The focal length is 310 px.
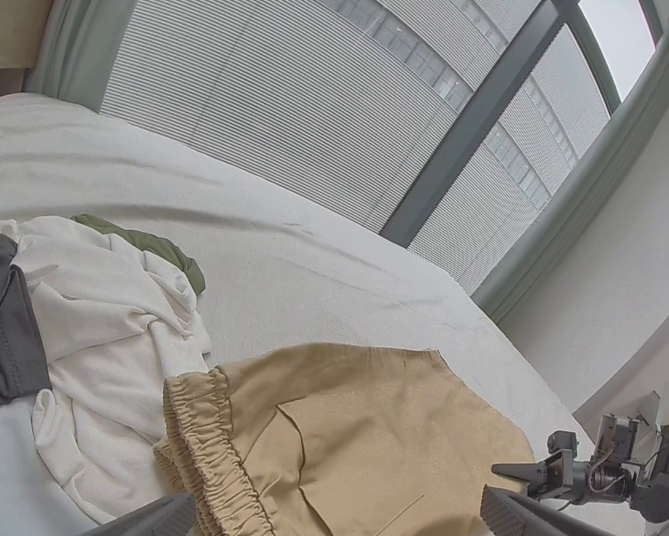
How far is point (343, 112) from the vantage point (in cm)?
124.0

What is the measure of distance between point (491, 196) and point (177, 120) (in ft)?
4.91

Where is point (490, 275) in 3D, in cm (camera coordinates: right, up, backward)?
(94.4, -1.3, -176.6)

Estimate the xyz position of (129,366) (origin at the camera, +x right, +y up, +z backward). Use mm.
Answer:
(-130, -56, -163)

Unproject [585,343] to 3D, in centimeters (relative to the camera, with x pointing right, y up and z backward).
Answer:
(155.0, -37.7, -151.8)

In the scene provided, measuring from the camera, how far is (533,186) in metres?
1.63

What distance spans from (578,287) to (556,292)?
144mm

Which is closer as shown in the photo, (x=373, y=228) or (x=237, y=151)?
(x=237, y=151)

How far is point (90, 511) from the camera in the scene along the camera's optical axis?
9.3 centimetres

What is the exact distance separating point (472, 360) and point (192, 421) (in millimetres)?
664

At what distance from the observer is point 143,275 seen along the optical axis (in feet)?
0.75

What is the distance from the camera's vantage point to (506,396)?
583 mm

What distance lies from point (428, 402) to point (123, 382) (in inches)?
14.03

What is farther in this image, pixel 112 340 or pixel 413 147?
pixel 413 147

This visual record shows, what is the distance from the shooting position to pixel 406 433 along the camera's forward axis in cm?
29.0

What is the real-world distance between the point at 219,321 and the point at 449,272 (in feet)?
5.42

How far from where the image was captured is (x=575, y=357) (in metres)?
1.53

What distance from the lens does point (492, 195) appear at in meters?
1.57

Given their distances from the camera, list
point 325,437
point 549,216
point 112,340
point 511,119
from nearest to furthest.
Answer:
1. point 112,340
2. point 325,437
3. point 511,119
4. point 549,216

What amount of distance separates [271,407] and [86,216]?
331mm

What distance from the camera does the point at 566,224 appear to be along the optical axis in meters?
1.65

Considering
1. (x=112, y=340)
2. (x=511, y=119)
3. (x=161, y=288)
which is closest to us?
(x=112, y=340)
